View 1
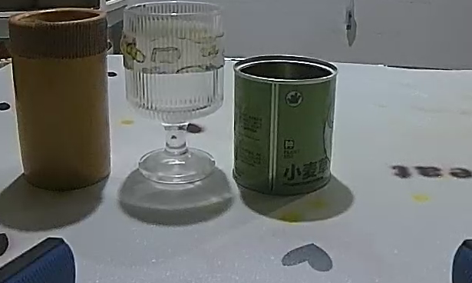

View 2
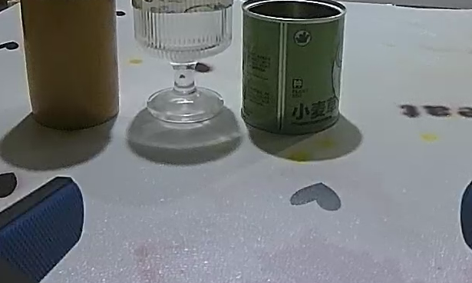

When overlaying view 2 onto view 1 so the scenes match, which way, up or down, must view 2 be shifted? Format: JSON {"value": "down"}
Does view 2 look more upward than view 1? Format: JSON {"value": "no"}
